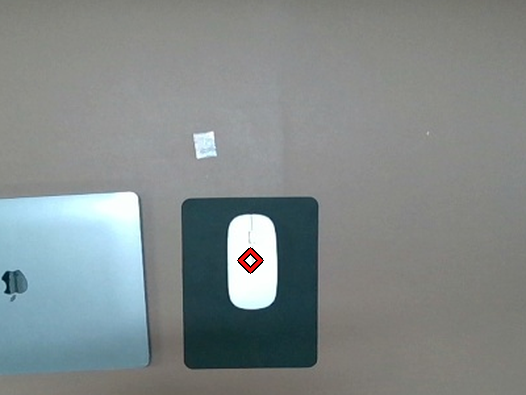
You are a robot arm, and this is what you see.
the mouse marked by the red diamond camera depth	61 cm
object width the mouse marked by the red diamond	6 cm
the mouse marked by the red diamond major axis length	11 cm
